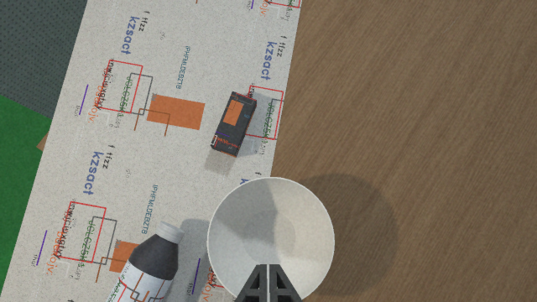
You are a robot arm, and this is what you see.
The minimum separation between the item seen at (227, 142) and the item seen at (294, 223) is 4.7 cm.
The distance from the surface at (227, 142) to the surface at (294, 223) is 12.3 cm.
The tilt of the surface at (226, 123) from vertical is 90°.
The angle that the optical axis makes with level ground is 80°.
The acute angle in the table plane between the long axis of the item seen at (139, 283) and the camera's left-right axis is 64°.
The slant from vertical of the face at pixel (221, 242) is 30°.
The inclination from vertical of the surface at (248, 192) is 26°.
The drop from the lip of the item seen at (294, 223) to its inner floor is 6.1 cm.
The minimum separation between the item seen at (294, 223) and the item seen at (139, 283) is 3.7 cm.
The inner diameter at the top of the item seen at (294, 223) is 12.6 cm.
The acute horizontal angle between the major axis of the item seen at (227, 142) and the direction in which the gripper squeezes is 69°.
